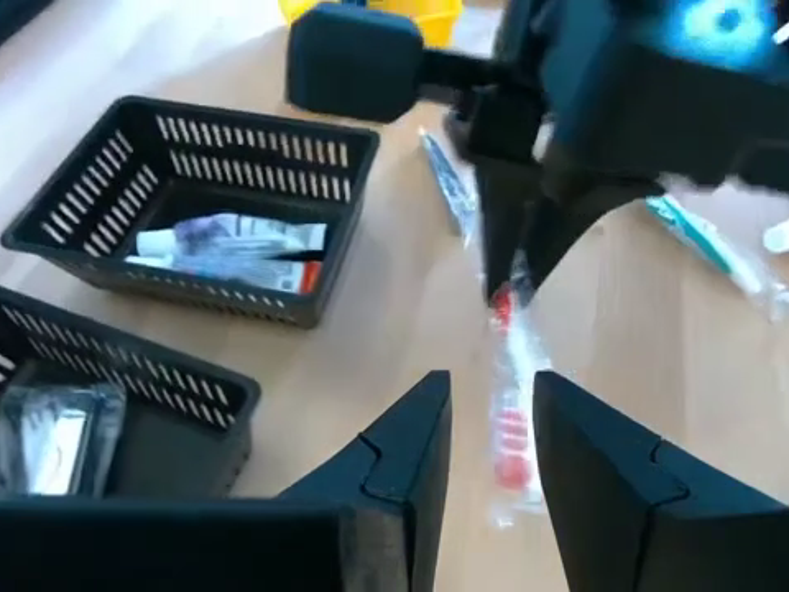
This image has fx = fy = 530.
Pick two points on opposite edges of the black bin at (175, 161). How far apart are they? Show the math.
True span ~ 15.5 cm
Edges: (55, 174), (353, 232)
Span in the image = sqrt((353 - 55)**2 + (232 - 174)**2) = 304 px
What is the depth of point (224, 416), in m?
0.23
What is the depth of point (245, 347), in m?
0.27
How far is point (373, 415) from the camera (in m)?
0.26
